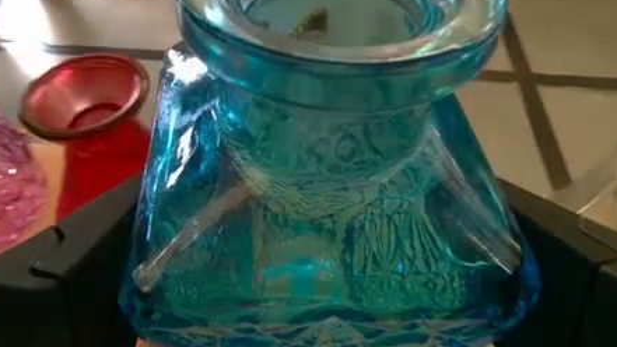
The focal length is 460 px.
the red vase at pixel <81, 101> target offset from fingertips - left by 7.3 cm, up by 0.2 cm, forward by 5.3 cm
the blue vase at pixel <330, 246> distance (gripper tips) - 3.9 cm
